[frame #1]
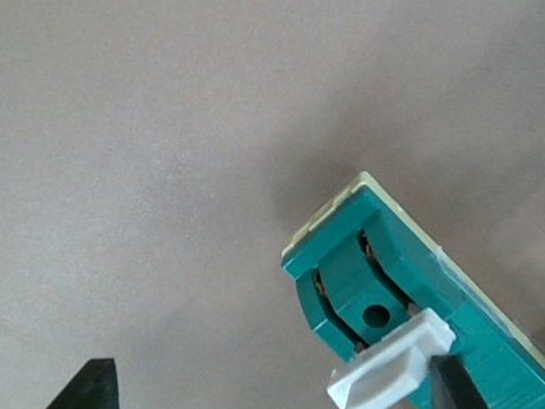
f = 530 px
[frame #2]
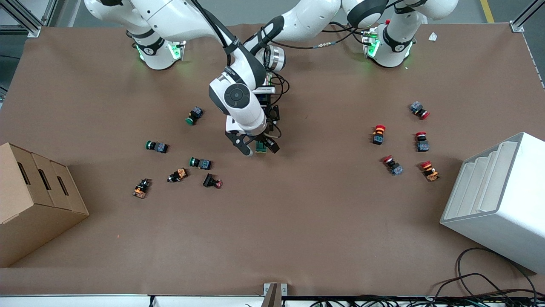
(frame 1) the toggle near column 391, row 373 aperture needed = 1.8 cm
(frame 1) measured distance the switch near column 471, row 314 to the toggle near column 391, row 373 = 4.4 cm
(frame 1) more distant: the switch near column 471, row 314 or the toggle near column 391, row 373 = The switch
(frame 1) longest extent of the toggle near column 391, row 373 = 4.3 cm
